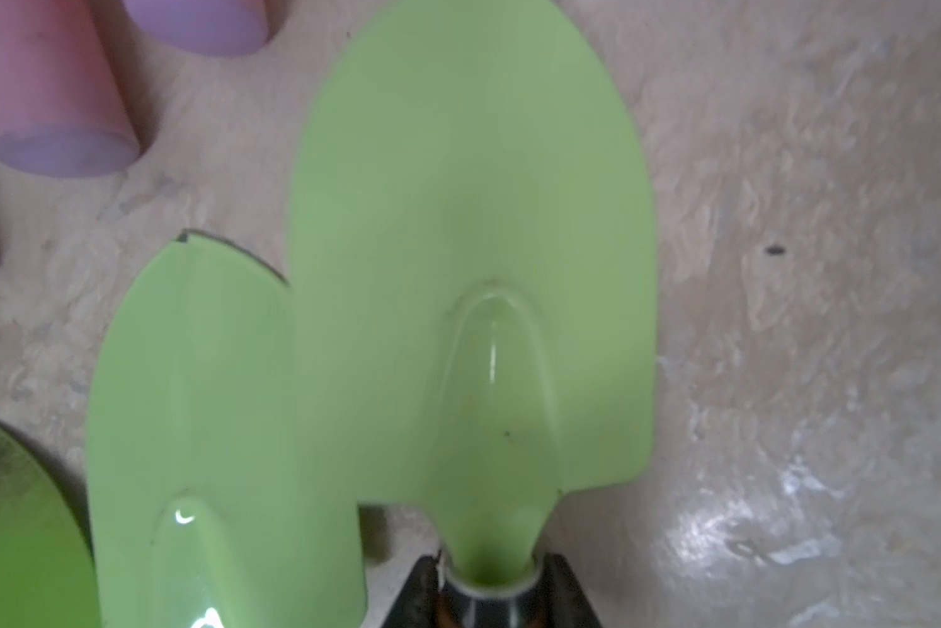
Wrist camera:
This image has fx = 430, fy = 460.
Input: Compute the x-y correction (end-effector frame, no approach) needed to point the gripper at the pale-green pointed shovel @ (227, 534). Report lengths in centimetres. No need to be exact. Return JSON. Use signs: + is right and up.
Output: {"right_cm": -6, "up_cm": 1}
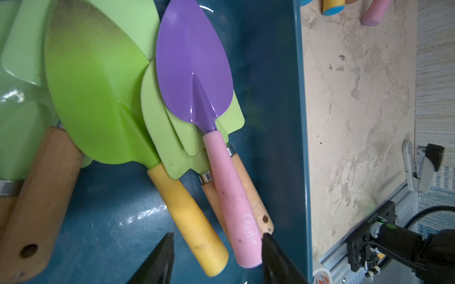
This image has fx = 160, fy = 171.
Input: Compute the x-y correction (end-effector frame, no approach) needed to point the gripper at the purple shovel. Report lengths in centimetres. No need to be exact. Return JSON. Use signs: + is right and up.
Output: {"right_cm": -2, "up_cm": 7}
